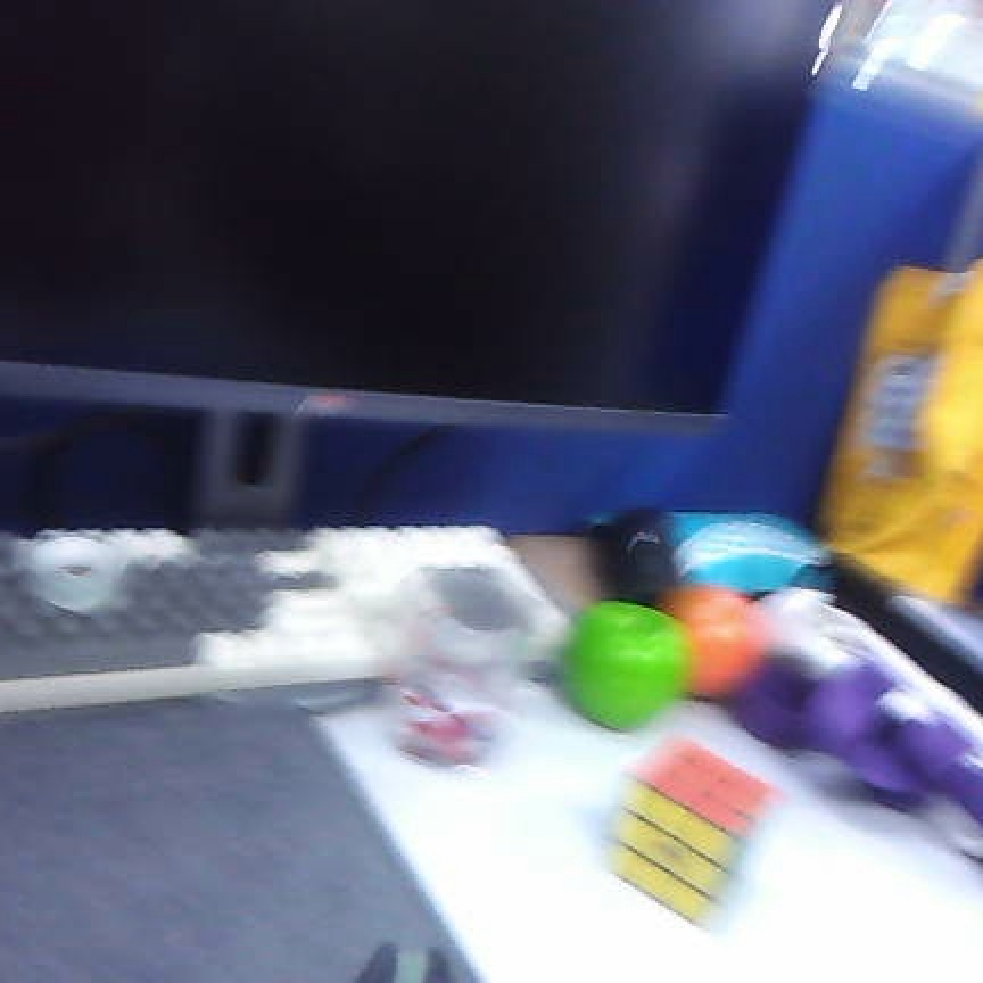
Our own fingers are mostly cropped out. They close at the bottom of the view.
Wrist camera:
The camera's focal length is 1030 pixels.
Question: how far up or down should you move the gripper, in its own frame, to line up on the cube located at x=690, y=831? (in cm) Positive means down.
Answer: 28.3

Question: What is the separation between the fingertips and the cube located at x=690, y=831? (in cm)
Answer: 42.8

